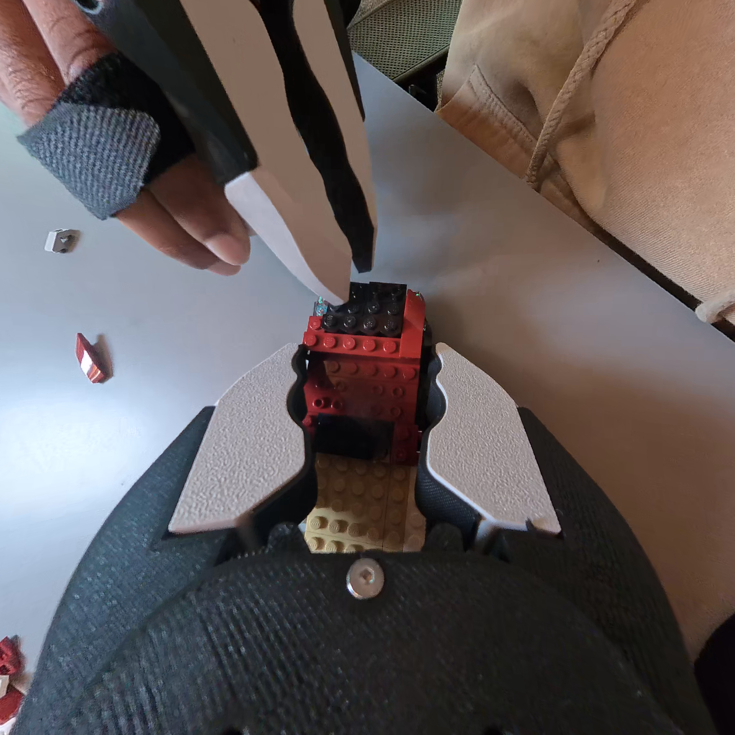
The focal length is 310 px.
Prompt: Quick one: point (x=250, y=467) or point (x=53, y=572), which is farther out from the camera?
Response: My answer is point (x=53, y=572).

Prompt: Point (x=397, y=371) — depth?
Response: 12.2cm, roughly.

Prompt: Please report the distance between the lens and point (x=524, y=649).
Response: 4.3cm or so.

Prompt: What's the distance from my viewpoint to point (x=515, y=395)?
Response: Roughly 14.3cm from the viewpoint.

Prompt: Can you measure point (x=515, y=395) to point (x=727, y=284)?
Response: Roughly 7.8cm in a straight line.

